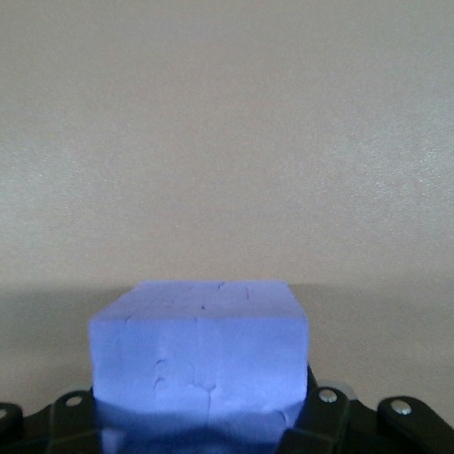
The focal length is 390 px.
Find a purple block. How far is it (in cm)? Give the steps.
Position in the image: (196, 358)
Opposite edges: (92, 363), (306, 363)
Size in pixels = 306 - 92 = 214 px
Real size ~ 5.7 cm
Distance = focal length * real size / size in pixels = 390 * 5.7 / 214 = 10.4 cm
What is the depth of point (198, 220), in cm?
20.0
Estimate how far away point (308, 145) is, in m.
0.20
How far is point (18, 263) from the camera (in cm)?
20.4
